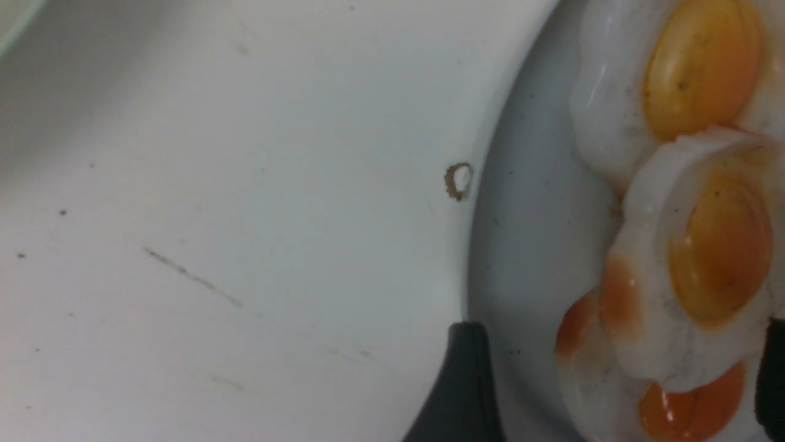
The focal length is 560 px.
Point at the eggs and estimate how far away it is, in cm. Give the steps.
Location: (693, 257)
Endpoints: (670, 391), (717, 128)
Size in pixels = √((717 - 670)² + (391 - 128)²) = 267 px
Real size ≈ 6.6 cm
Distance from the camera = focal length × real size / size in pixels = 560 × 6.6 / 267 = 13.8 cm
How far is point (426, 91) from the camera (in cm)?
12.7
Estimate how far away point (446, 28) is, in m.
0.125
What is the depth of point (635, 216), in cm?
13.4
